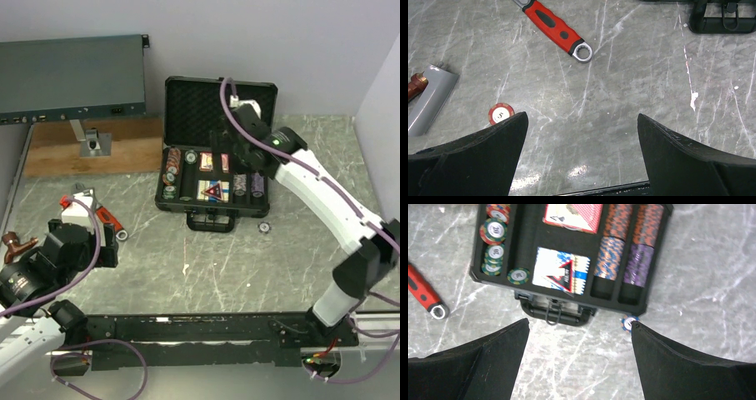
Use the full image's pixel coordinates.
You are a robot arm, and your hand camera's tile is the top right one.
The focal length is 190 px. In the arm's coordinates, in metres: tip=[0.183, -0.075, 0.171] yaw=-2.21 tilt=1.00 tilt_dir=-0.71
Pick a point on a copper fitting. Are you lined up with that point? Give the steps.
Copper fitting: pixel (413, 87)
Spot straight below the gripper: (575, 116)
Error right in the image ≈ -0.237 m
Error up in the image ≈ 0.039 m
Image right, in the arm's axes = (cos(yaw), sin(yaw)) = (cos(-2.21), sin(-2.21)) = (-0.597, -0.803)
Image up, in the arm's axes = (-sin(yaw), cos(yaw)) = (0.803, -0.597)
Move = error right × image right + error up × image up = -0.237 × (-0.597, -0.803) + 0.039 × (0.803, -0.597) = (0.173, 0.167) m
Target = tip + move = (0.183, -0.075) + (0.173, 0.167) = (0.356, 0.092) m
Distance to move = √(0.173² + 0.167²) = 0.240 m
Lined up (within 0.02 m)? 0.240 ≥ 0.02, so no
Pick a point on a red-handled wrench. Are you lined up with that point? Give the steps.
Red-handled wrench: pixel (552, 26)
Spot straight below the gripper: (575, 116)
Error right in the image ≈ -0.039 m
Error up in the image ≈ 0.141 m
Image right, in the arm's axes = (cos(yaw), sin(yaw)) = (cos(-2.21), sin(-2.21)) = (-0.597, -0.803)
Image up, in the arm's axes = (-sin(yaw), cos(yaw)) = (0.803, -0.597)
Move = error right × image right + error up × image up = -0.039 × (-0.597, -0.803) + 0.141 × (0.803, -0.597) = (0.137, -0.053) m
Target = tip + move = (0.183, -0.075) + (0.137, -0.053) = (0.320, -0.128) m
Distance to move = √(0.137² + (-0.053)²) = 0.147 m
Lined up (within 0.02 m)? 0.147 ≥ 0.02, so no
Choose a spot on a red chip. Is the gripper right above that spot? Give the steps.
Red chip: pixel (501, 113)
Spot straight below the gripper: (575, 116)
Error right in the image ≈ -0.118 m
Error up in the image ≈ 0.005 m
Image right, in the arm's axes = (cos(yaw), sin(yaw)) = (cos(-2.21), sin(-2.21)) = (-0.597, -0.803)
Image up, in the arm's axes = (-sin(yaw), cos(yaw)) = (0.803, -0.597)
Move = error right × image right + error up × image up = -0.118 × (-0.597, -0.803) + 0.005 × (0.803, -0.597) = (0.074, 0.092) m
Target = tip + move = (0.183, -0.075) + (0.074, 0.092) = (0.257, 0.017) m
Distance to move = √(0.074² + 0.092²) = 0.118 m
Lined up (within 0.02 m)? 0.118 ≥ 0.02, so no
